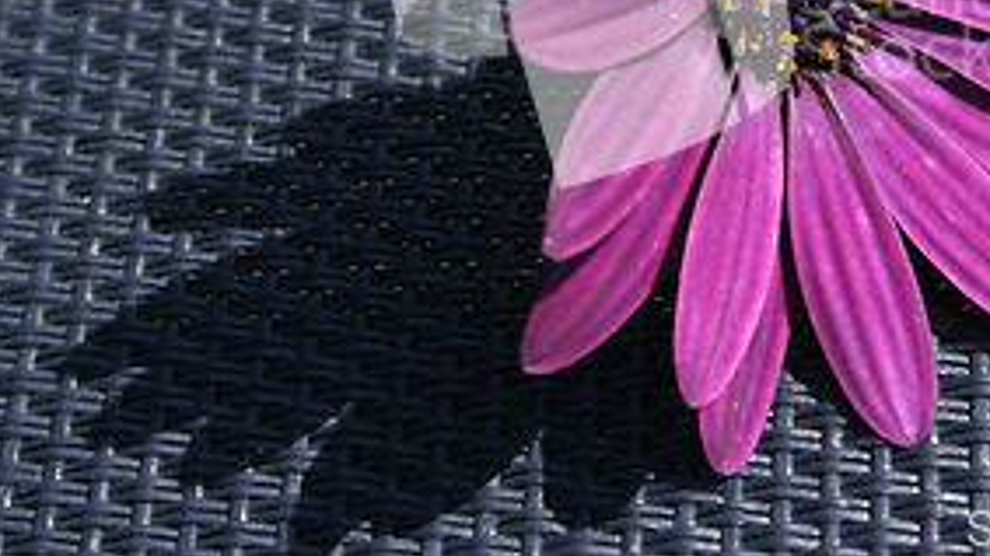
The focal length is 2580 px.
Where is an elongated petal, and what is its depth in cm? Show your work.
Location: (858, 278)
Edges: (799, 85), (907, 442)
Span in pixels = sqrt((907 - 799)^2 + (442 - 85)^2) = 373 px
True span: about 2.3 cm
Distance = focal length * true span / span in pixels = 2580 * 2.3 / 373 = 15.9 cm
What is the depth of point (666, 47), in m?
0.154
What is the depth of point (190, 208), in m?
0.172
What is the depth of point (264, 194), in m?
0.172
